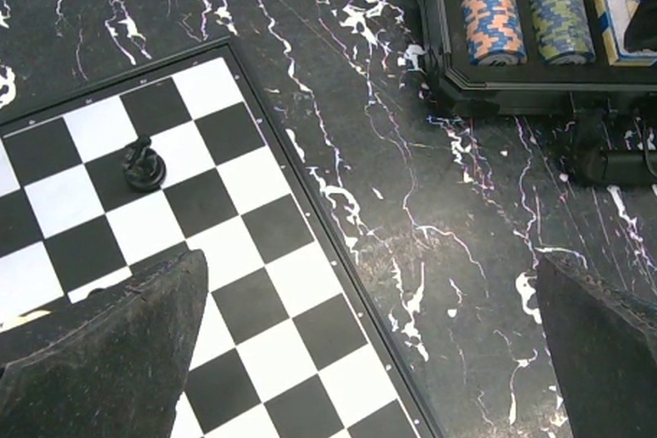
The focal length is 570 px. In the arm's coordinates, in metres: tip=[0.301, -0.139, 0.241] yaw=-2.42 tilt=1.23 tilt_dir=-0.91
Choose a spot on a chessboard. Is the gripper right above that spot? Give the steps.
Chessboard: pixel (304, 434)
Spot straight below the gripper: (312, 341)
Offset right in the picture ≈ -0.002 m
Offset up in the picture ≈ -0.051 m
Picture right, in the arm's axes = (cos(yaw), sin(yaw)) = (cos(-2.42), sin(-2.42)) = (-0.751, -0.661)
Picture up, in the arm's axes = (-sin(yaw), cos(yaw)) = (0.661, -0.751)
Move = offset right × picture right + offset up × picture up = -0.002 × (-0.751, -0.661) + (-0.051) × (0.661, -0.751) = (-0.032, 0.040) m
Target = tip + move = (0.301, -0.139) + (-0.032, 0.040) = (0.269, -0.099) m
Distance to move = √((-0.032)² + 0.040²) = 0.051 m
Lined up (within 0.02 m)? 0.051 ≥ 0.02, so no
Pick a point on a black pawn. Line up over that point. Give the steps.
Black pawn: pixel (144, 167)
Spot straight below the gripper: (312, 341)
Offset right in the picture ≈ -0.105 m
Offset up in the picture ≈ 0.097 m
Picture right, in the arm's axes = (cos(yaw), sin(yaw)) = (cos(-2.42), sin(-2.42)) = (-0.751, -0.661)
Picture up, in the arm's axes = (-sin(yaw), cos(yaw)) = (0.661, -0.751)
Move = offset right × picture right + offset up × picture up = -0.105 × (-0.751, -0.661) + 0.097 × (0.661, -0.751) = (0.143, -0.003) m
Target = tip + move = (0.301, -0.139) + (0.143, -0.003) = (0.444, -0.142) m
Distance to move = √(0.143² + (-0.003)²) = 0.143 m
Lined up already (within 0.02 m)? 0.143 ≥ 0.02, so no
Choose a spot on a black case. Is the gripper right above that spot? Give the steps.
Black case: pixel (592, 95)
Spot straight below the gripper: (312, 341)
Offset right in the picture ≈ 0.184 m
Offset up in the picture ≈ 0.167 m
Picture right, in the arm's axes = (cos(yaw), sin(yaw)) = (cos(-2.42), sin(-2.42)) = (-0.751, -0.661)
Picture up, in the arm's axes = (-sin(yaw), cos(yaw)) = (0.661, -0.751)
Move = offset right × picture right + offset up × picture up = 0.184 × (-0.751, -0.661) + 0.167 × (0.661, -0.751) = (-0.028, -0.247) m
Target = tip + move = (0.301, -0.139) + (-0.028, -0.247) = (0.273, -0.386) m
Distance to move = √((-0.028)² + (-0.247)²) = 0.249 m
Lined up (within 0.02 m)? 0.249 ≥ 0.02, so no
